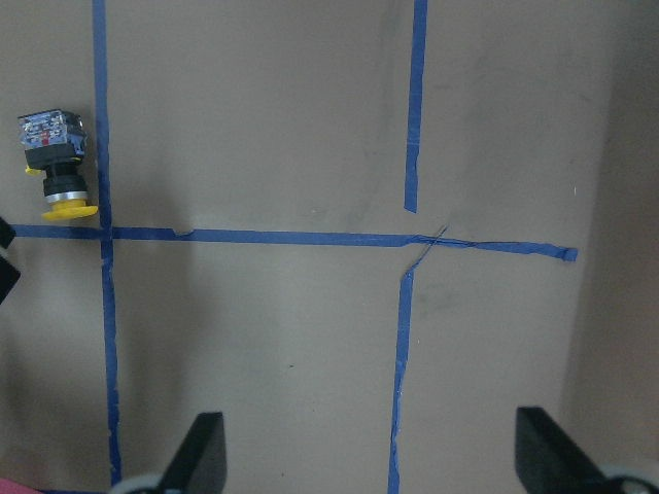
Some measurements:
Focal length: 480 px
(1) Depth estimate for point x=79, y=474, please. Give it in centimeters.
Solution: Estimated at 41.7 centimeters.
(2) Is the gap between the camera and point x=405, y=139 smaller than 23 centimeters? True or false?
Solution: False.
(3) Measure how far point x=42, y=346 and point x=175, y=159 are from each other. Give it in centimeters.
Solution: Just about 19.6 centimeters.
